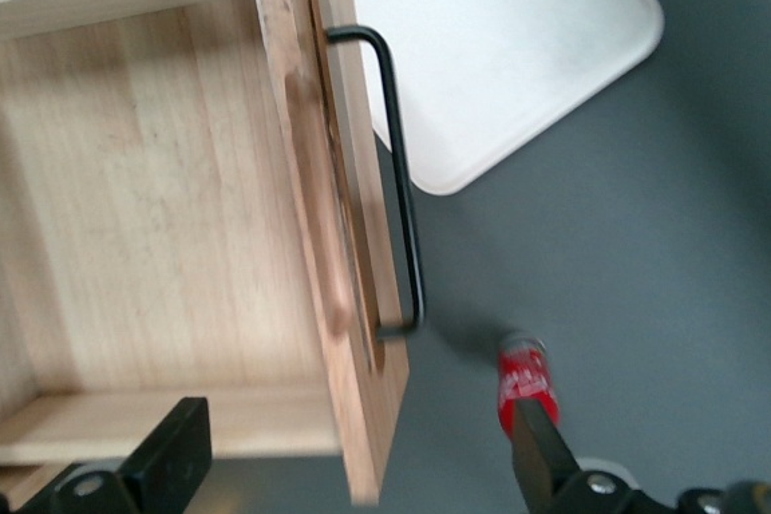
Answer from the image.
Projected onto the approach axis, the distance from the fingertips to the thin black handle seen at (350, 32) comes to 9 centimeters.
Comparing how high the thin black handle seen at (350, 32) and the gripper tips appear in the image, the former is higher.
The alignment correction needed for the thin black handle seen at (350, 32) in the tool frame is 1 centimeter to the left and 13 centimeters up.
